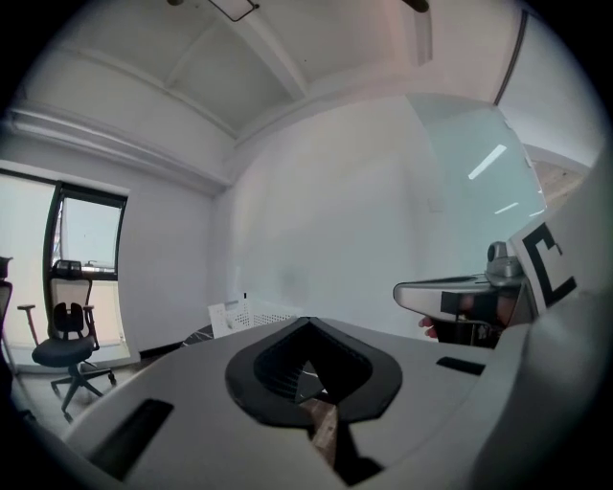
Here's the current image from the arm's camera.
Q: Is it the case that the surface at (414, 256) is closer to the camera than the surface at (194, 303)? True or false?
A: true
Q: The surface at (193, 324) or the surface at (278, 310), farther from camera?
A: the surface at (193, 324)
Q: How far into the scene is the surface at (214, 245), counting from the camera? A rough figure will do. Say it as you would aloud.
A: five feet
Q: Say which is nearer to the lens: the surface at (238, 234) or the surface at (414, 228).
A: the surface at (414, 228)
Q: What distance is there between the surface at (214, 245) and the surface at (414, 256)? A rough figure will do. Say it as you would aloud.
A: six feet
Q: How distant is the surface at (238, 234) from the surface at (194, 303)? A rough figure will do. Say it as you would aloud.
A: four feet
